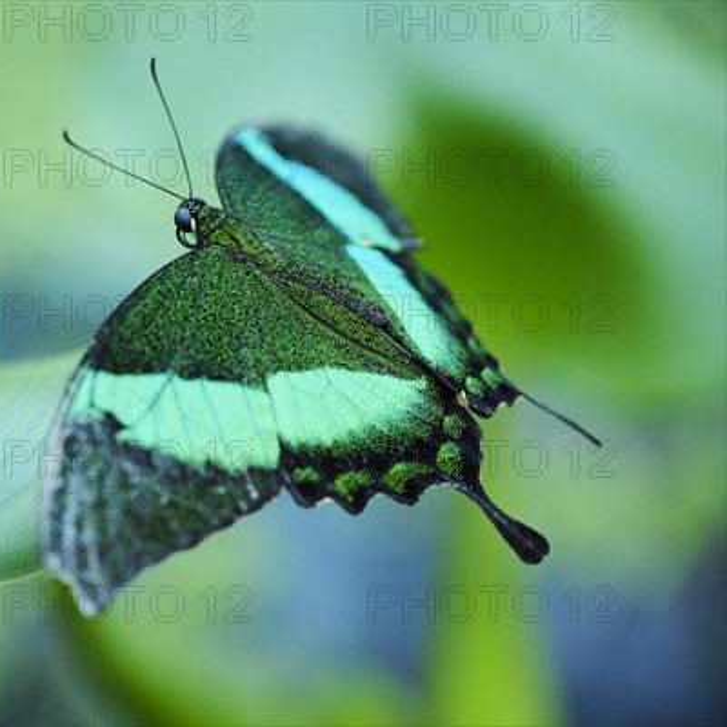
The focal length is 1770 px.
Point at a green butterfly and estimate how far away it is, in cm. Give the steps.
Pixel: (266, 371)
Endpoints: (42, 535), (418, 246)
Apparent size = sqrt((418 - 42)^2 + (535 - 246)^2) = 474 px
True size ≈ 5.5 cm
Distance = focal length * true size / apparent size = 1770 * 5.5 / 474 = 20.5 cm
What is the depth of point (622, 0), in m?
0.269
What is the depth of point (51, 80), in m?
0.267
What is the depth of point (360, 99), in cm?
26.7
